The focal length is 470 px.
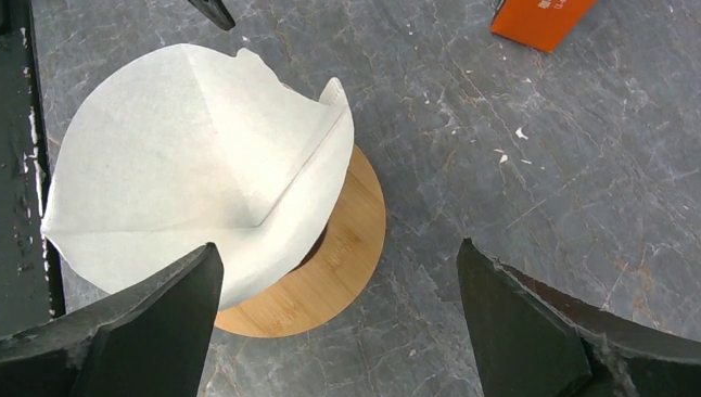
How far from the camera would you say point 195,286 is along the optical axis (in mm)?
121

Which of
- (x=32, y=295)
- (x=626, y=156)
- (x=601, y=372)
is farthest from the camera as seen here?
(x=626, y=156)

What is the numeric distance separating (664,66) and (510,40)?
0.418ft

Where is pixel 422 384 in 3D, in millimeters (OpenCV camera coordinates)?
(49, 126, 316)

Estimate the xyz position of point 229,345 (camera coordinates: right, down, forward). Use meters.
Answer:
(-0.082, 0.100, 0.316)

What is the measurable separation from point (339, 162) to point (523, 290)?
74 mm

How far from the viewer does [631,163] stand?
361 millimetres

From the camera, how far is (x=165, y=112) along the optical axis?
180 mm

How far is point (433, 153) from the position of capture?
0.355m

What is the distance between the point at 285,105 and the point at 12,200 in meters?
0.281

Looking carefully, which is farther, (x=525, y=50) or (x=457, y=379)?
(x=525, y=50)

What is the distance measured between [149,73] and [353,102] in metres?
0.207

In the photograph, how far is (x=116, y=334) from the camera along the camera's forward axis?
8.0cm

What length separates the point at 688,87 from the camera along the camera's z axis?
0.378m

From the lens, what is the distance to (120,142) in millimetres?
176

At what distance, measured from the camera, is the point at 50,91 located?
35.3cm

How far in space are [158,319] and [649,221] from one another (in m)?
0.365

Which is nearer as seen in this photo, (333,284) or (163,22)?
(333,284)

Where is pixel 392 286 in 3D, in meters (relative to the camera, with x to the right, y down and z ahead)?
(0.029, 0.062, 0.330)

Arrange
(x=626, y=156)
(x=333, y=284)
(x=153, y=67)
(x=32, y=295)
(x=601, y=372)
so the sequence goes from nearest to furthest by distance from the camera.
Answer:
1. (x=601, y=372)
2. (x=153, y=67)
3. (x=333, y=284)
4. (x=32, y=295)
5. (x=626, y=156)

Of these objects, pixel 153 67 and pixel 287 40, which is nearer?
pixel 153 67

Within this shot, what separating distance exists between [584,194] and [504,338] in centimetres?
28.4

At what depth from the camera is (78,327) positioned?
82mm
